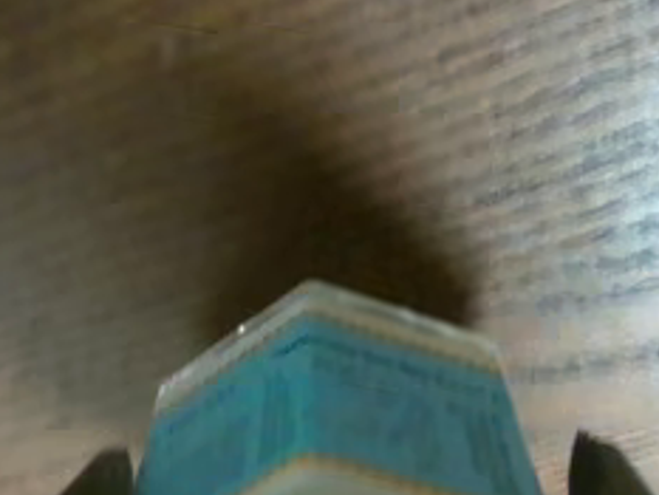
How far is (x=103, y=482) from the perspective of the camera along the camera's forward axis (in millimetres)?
86

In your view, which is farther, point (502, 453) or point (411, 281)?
point (411, 281)

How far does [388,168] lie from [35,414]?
5.5 centimetres

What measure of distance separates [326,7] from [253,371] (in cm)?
3.6

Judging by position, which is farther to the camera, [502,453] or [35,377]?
[35,377]

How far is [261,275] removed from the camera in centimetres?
10.7

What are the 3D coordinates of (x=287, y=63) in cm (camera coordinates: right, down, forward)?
(-0.4, -1.9, 9.3)

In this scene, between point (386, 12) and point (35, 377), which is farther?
point (35, 377)

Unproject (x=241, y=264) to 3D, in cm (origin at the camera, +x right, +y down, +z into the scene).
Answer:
(-1.0, 0.2, 10.6)

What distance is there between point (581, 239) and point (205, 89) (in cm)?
4.6

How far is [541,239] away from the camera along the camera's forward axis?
0.345 feet

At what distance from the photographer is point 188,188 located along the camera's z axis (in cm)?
10.0

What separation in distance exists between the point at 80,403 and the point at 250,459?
4.5 centimetres

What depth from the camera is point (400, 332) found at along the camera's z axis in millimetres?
94

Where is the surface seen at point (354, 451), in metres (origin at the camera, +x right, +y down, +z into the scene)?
(0.002, 0.017, 0.077)

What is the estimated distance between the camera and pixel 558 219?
0.10m

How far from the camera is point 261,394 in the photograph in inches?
3.36

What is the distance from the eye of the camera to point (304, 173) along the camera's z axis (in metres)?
0.10

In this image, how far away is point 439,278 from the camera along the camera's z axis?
10.8cm

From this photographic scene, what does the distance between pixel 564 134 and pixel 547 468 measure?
0.160 feet

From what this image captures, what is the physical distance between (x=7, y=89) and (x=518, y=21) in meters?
0.05
